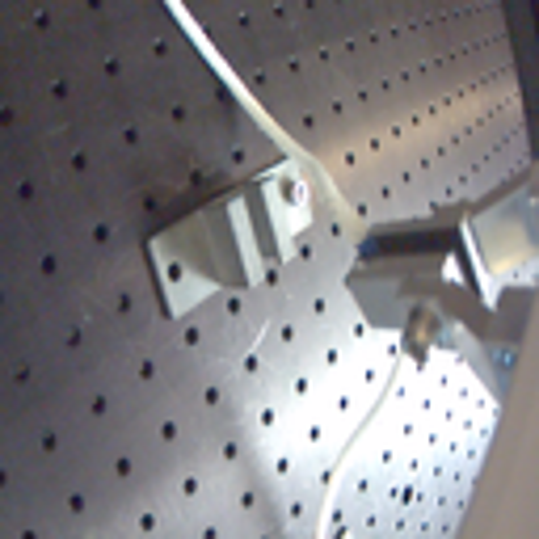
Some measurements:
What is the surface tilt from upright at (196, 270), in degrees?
About 90 degrees.
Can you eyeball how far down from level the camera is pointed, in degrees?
About 55 degrees.
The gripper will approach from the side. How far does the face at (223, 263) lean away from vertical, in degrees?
About 0 degrees.
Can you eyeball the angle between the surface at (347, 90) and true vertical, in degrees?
About 90 degrees.
